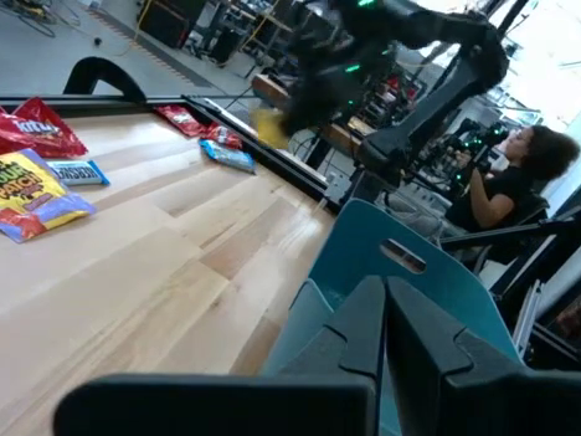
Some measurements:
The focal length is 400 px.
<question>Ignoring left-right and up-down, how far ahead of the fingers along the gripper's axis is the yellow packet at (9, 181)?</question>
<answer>217 millimetres from the fingertips.</answer>
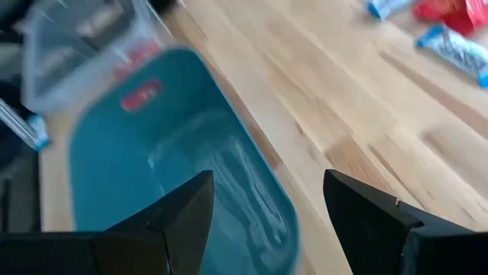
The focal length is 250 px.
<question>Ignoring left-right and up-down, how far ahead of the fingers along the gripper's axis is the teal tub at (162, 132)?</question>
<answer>255 millimetres from the fingertips.</answer>
